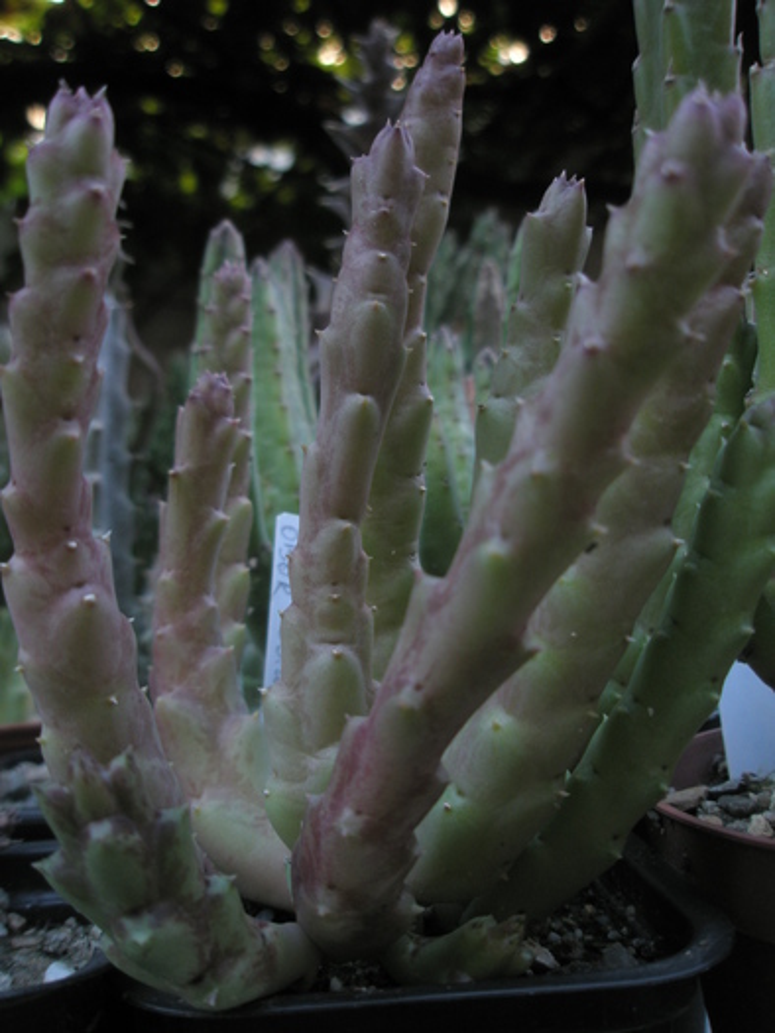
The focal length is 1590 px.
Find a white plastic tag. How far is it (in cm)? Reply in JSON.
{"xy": [278, 591], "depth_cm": 34.3}
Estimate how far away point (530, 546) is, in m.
0.229
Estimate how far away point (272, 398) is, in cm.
42.6
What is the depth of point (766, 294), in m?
0.309
